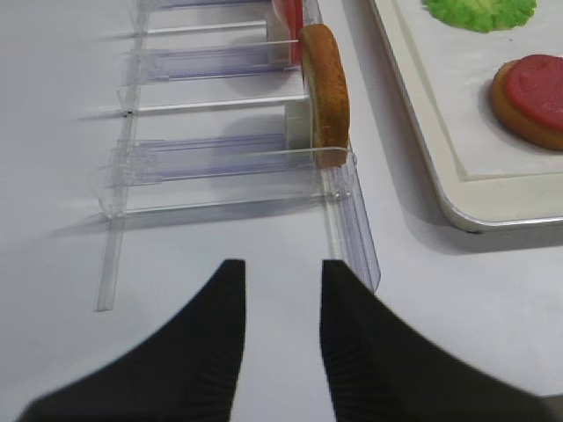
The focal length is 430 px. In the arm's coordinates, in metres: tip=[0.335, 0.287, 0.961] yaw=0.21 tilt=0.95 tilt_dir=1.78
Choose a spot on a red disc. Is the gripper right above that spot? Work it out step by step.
Red disc: at (534, 79)
Going straight down, the gripper lands at: (284, 384)
Error right in the picture ≈ 0.206 m
Error up in the picture ≈ 0.223 m
Picture right, in the arm's axes = (cos(yaw), sin(yaw)) = (cos(0.21), sin(0.21)) = (0.978, 0.208)
Picture up, in the arm's axes = (-sin(yaw), cos(yaw)) = (-0.208, 0.978)
Move = error right · picture right + error up · picture up = 0.206 · (0.978, 0.208) + 0.223 · (-0.208, 0.978) = (0.155, 0.261) m
New position = tip + move = (0.335, 0.287) + (0.155, 0.261) = (0.490, 0.548) m
Length of the move = √(0.155² + 0.261²) = 0.304 m
Lined up (within 0.02 m)? 0.304 ≥ 0.02, so no
